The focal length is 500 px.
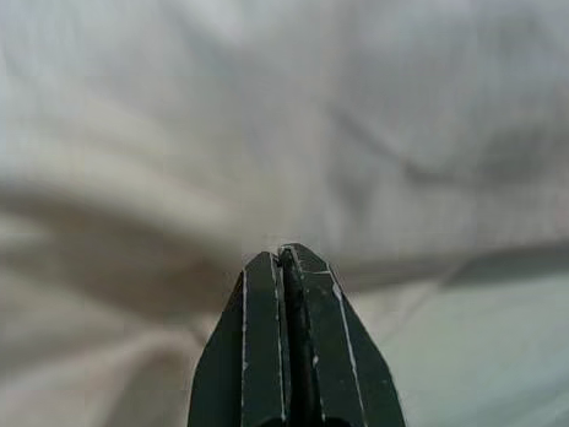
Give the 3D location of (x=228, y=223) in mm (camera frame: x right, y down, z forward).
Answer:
(-13, 2, 110)

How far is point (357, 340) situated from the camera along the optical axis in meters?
0.077

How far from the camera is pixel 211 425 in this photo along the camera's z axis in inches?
2.53

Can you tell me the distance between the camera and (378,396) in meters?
0.070

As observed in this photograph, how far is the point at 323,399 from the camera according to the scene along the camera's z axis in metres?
0.068

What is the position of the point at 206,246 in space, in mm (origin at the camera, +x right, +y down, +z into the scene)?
(-17, 7, 108)

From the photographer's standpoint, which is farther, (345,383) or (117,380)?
(117,380)

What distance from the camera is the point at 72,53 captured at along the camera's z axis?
0.303 feet

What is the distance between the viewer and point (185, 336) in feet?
0.398

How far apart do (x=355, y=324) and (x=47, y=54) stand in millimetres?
76

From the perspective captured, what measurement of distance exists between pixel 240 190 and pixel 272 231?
0.048ft

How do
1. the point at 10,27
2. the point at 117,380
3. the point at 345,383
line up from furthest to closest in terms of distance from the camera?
the point at 117,380 → the point at 10,27 → the point at 345,383

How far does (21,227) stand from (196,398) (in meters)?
0.048

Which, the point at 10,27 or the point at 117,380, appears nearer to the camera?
the point at 10,27

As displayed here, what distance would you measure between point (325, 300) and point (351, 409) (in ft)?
0.063

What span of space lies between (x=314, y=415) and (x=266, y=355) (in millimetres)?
11

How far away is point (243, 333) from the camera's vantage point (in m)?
0.076

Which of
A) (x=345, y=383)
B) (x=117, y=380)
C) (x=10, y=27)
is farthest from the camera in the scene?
(x=117, y=380)

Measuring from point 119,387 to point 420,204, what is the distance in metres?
0.088

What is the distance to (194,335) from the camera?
122 millimetres

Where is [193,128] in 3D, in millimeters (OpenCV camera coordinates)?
(-19, -18, 100)

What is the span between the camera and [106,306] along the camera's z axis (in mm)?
107
